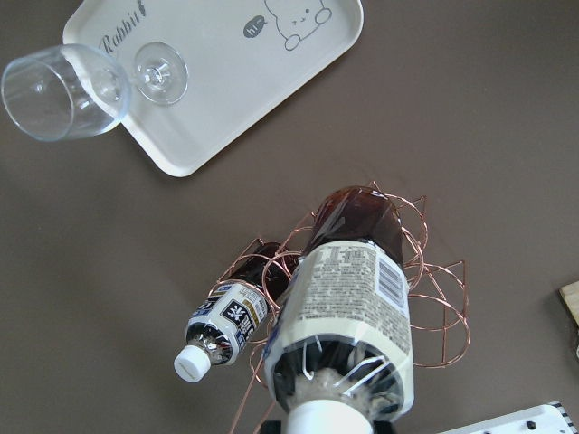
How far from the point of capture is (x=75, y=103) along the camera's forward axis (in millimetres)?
322

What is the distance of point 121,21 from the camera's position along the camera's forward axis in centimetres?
48.1

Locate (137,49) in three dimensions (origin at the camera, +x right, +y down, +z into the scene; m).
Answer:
(-0.180, -0.196, 0.490)

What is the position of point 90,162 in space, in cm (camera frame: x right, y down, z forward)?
(-27.4, -7.3, 57.1)

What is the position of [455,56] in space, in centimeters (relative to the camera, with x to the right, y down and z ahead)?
(16.7, -16.1, 42.3)

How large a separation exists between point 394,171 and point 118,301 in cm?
47.3

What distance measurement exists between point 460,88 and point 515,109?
0.06 meters

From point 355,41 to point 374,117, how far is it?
0.272 ft

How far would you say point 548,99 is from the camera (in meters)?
0.42

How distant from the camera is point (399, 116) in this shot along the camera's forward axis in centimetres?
45.8

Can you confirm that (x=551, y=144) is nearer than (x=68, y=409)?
Yes

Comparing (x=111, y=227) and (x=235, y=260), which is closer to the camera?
(x=235, y=260)

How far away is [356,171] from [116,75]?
0.27 m

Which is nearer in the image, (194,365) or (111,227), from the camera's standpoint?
(194,365)

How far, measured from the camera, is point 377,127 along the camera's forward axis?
18.42 inches

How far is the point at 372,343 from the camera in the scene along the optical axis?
0.16 m

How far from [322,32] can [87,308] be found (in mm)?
564

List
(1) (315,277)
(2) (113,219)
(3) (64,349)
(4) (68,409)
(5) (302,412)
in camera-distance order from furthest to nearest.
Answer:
(4) (68,409)
(3) (64,349)
(2) (113,219)
(1) (315,277)
(5) (302,412)

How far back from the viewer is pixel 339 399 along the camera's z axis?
14.8 centimetres

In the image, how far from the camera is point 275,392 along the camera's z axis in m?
0.17

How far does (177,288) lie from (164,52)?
33.2 cm

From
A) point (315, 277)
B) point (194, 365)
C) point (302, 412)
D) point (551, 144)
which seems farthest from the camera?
point (551, 144)

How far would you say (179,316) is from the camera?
0.65m
